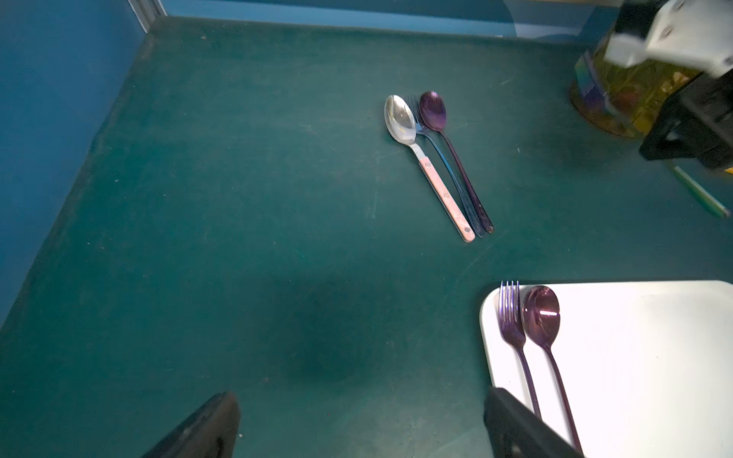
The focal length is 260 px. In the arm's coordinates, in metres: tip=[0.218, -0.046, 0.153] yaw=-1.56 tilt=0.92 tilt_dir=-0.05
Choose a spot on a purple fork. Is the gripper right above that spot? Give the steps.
Purple fork: pixel (512, 329)
Going straight down, the gripper lands at: (350, 381)
Gap right in the picture: about 0.154 m
Gap up in the picture: about 0.041 m
Picture right, in the arm's axes = (cos(yaw), sin(yaw)) = (cos(-1.56), sin(-1.56)) = (0.011, -1.000)
Picture up, in the arm's axes = (-sin(yaw), cos(yaw)) = (1.000, 0.011)
Move = gap right * picture right + gap up * picture up = 0.154 * (0.011, -1.000) + 0.041 * (1.000, 0.011) = (0.043, -0.154) m
New position = tip + move = (0.218, -0.046) + (0.043, -0.154) = (0.261, -0.200) m
Distance to move = sqrt(0.043^2 + (-0.154)^2) = 0.160 m
Lined up (within 0.02 m)? 0.160 >= 0.02, so no
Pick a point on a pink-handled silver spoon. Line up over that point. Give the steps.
Pink-handled silver spoon: pixel (427, 162)
Going straight down, the gripper lands at: (350, 381)
Gap right in the picture: about 0.090 m
Gap up in the picture: about 0.225 m
Picture right, in the arm's axes = (cos(yaw), sin(yaw)) = (cos(-1.56), sin(-1.56)) = (0.011, -1.000)
Picture up, in the arm's axes = (-sin(yaw), cos(yaw)) = (1.000, 0.011)
Move = gap right * picture right + gap up * picture up = 0.090 * (0.011, -1.000) + 0.225 * (1.000, 0.011) = (0.226, -0.088) m
New position = tip + move = (0.218, -0.046) + (0.226, -0.088) = (0.444, -0.134) m
Distance to move = sqrt(0.226^2 + (-0.088)^2) = 0.243 m
Lined up before the move (within 0.02 m)? 0.243 >= 0.02, so no
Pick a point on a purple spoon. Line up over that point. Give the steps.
Purple spoon: pixel (541, 313)
Going straight down, the gripper lands at: (350, 381)
Gap right in the picture: about 0.179 m
Gap up in the picture: about 0.054 m
Picture right, in the arm's axes = (cos(yaw), sin(yaw)) = (cos(-1.56), sin(-1.56)) = (0.011, -1.000)
Picture up, in the arm's axes = (-sin(yaw), cos(yaw)) = (1.000, 0.011)
Move = gap right * picture right + gap up * picture up = 0.179 * (0.011, -1.000) + 0.054 * (1.000, 0.011) = (0.056, -0.178) m
New position = tip + move = (0.218, -0.046) + (0.056, -0.178) = (0.274, -0.224) m
Distance to move = sqrt(0.056^2 + (-0.178)^2) = 0.187 m
Lined up before the move (within 0.02 m)? 0.187 >= 0.02, so no
